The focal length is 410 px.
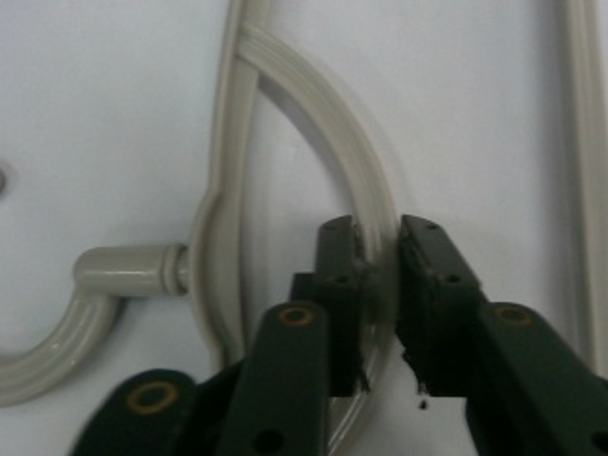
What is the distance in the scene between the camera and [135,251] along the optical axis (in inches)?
4.21

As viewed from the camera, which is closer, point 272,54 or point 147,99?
point 272,54

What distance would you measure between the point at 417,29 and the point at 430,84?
0.02 m

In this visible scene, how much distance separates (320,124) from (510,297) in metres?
0.07

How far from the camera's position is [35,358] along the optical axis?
0.11 meters

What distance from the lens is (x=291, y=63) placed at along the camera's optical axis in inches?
3.73

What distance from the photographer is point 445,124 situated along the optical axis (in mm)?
108

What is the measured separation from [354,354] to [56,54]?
0.11 meters

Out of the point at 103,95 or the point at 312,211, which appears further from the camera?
the point at 103,95

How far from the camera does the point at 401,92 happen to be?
0.358ft

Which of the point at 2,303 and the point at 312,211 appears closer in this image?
the point at 312,211

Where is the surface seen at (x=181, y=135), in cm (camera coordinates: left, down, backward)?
(3.2, -2.5, -11.3)

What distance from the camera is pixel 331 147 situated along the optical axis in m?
0.09

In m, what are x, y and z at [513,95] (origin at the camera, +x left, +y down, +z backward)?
(-0.057, -0.036, -0.107)

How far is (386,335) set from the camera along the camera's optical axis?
0.296 ft

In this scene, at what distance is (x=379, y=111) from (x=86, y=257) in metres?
0.08

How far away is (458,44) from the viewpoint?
10.9 centimetres
